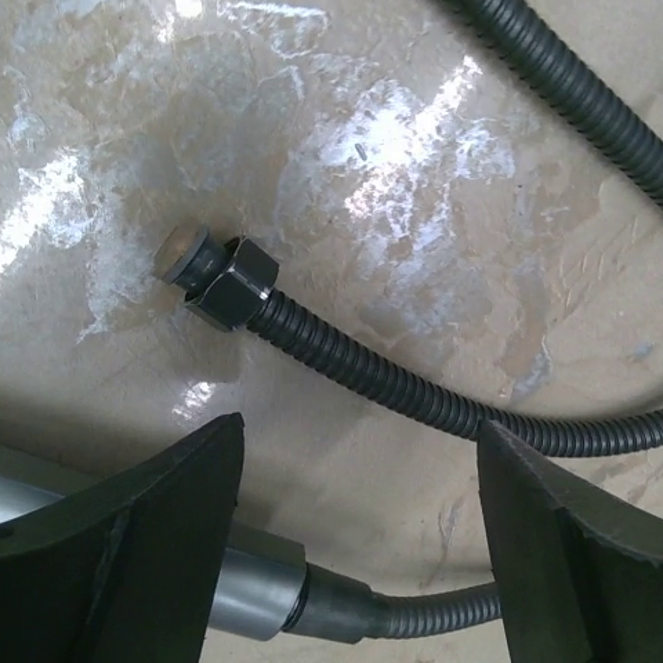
[request] Tell the distance of the fingers tips to the grey sleeve at column 257, row 594. Answer in metres.
[reply] Something like 0.060 m.
